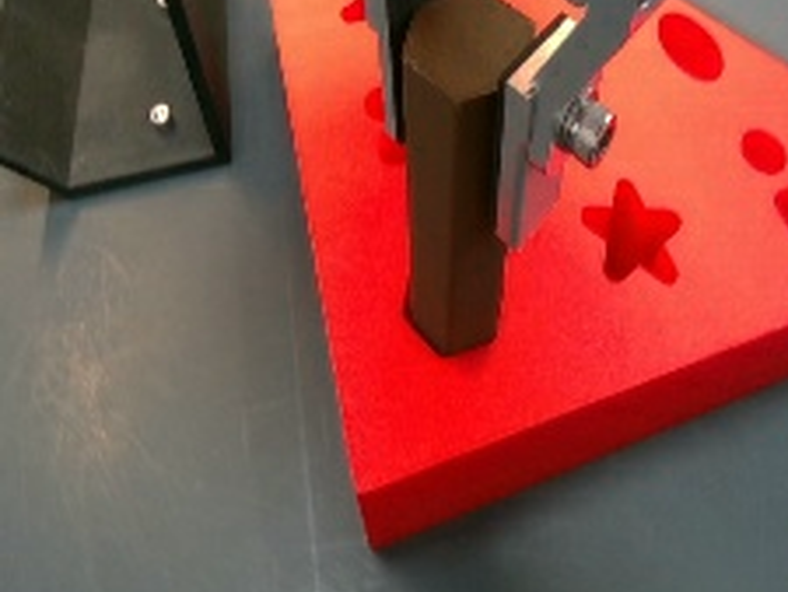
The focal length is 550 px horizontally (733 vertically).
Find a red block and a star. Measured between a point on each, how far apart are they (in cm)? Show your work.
Red block: at (737, 232), depth ≈ 19.7 cm
Star: at (635, 232), depth ≈ 21.1 cm
Difference in the image plane ≈ 3.2 cm
Depth difference = 21.1 - 19.7 = 1.4 cm
Total distance = √(difference in the image plane² + depth difference²) = √(3.2² + 1.4²) = 3.5 cm
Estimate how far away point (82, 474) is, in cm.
20.2
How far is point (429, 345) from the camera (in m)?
0.176
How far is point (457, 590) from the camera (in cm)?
18.8
